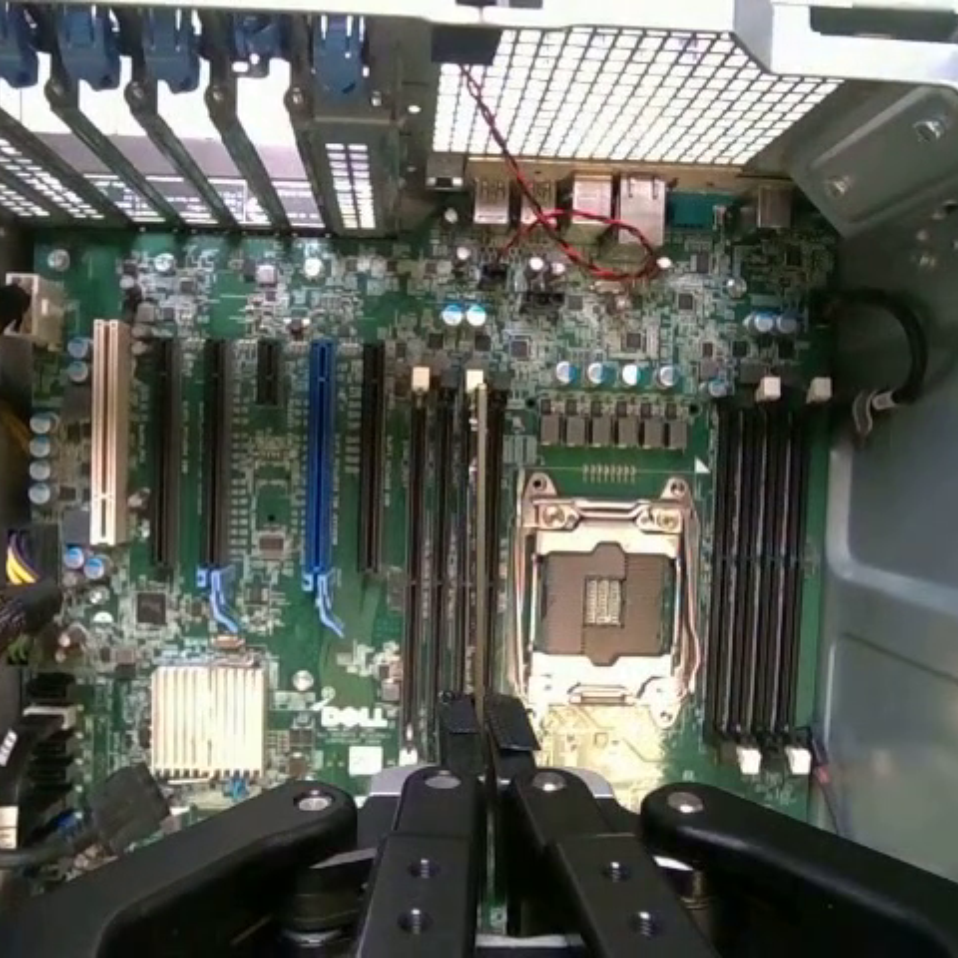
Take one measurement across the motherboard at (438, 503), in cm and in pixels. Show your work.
True size ≈ 31.8 cm
Edge pixels: (31, 502), (823, 505)
Size in pixels = sqrt((823 - 31)^2 + (505 - 502)^2) = 792 px
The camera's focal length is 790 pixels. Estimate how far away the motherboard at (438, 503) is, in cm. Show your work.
Depth = focal length * true size / size in pixels = 790 * 31.8 / 792 = 31.7 cm
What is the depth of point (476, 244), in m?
0.313
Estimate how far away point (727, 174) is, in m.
0.285
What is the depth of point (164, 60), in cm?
18.9
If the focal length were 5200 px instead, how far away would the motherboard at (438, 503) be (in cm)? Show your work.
Depth = focal length * true size / size in pixels = 5200 * 31.8 / 792 = 208.8 cm
